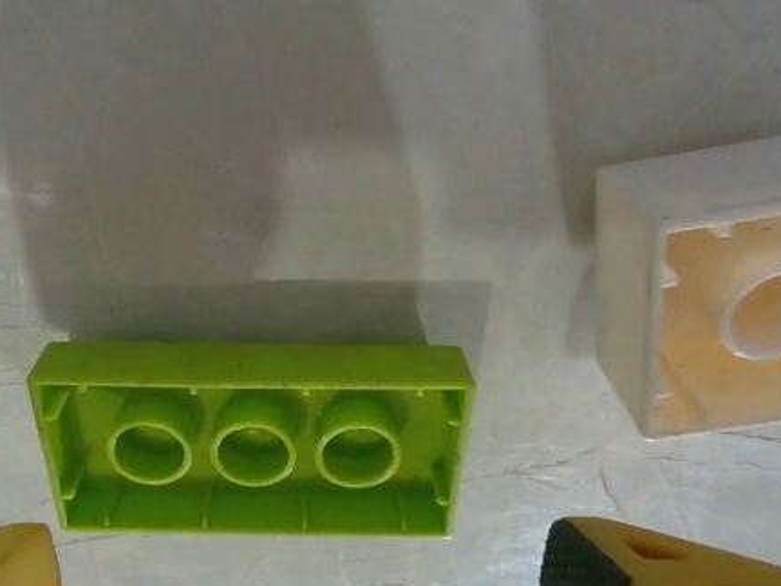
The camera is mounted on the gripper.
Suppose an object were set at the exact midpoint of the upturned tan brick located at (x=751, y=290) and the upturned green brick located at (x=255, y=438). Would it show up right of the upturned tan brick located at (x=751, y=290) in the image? No.
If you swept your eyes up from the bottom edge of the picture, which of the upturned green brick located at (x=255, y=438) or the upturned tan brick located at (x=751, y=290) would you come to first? The upturned green brick.
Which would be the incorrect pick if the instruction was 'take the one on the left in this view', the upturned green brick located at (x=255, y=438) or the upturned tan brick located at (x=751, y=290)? The upturned tan brick.
